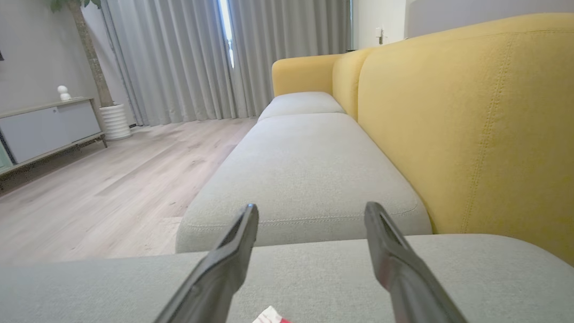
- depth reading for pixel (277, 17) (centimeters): 331
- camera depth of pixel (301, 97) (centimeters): 212
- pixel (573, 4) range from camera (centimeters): 53
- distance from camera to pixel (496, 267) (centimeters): 30
